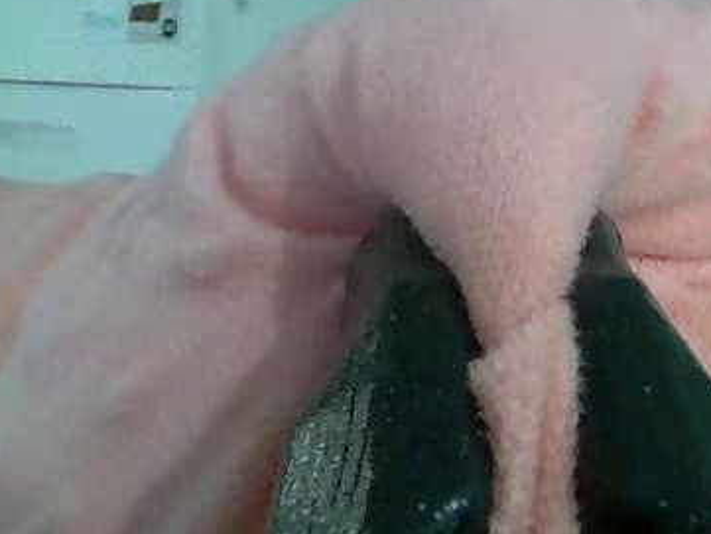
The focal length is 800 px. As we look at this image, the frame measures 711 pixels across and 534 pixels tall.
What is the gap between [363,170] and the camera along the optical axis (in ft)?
0.295

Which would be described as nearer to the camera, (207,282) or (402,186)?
(402,186)

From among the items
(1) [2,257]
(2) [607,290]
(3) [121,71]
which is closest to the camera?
(2) [607,290]

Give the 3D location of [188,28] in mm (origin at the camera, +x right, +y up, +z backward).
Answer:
(-104, 149, -493)

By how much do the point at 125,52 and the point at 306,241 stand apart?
1.543 feet

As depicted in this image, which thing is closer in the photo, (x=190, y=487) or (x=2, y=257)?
(x=190, y=487)

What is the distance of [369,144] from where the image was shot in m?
0.087

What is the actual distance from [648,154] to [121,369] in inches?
2.97

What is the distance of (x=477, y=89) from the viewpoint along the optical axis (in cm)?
7.5

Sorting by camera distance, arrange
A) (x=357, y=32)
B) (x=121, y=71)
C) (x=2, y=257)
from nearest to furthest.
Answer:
(x=357, y=32), (x=2, y=257), (x=121, y=71)

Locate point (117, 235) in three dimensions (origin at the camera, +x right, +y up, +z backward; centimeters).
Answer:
(-3.8, 0.5, -13.1)

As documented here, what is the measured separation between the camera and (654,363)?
6.2cm

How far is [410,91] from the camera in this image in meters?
0.080

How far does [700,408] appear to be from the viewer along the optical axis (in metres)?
0.060

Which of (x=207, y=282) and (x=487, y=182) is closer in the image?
(x=487, y=182)

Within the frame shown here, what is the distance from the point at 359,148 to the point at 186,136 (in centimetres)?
3.6

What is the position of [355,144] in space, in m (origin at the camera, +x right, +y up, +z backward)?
(0.000, 0.014, -0.090)

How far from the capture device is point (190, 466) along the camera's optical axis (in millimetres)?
100

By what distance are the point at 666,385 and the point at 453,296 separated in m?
0.019

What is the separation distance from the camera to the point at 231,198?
0.110 metres

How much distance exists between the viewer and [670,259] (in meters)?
0.112

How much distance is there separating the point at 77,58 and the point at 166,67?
0.090 meters

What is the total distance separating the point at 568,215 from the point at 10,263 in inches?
5.77
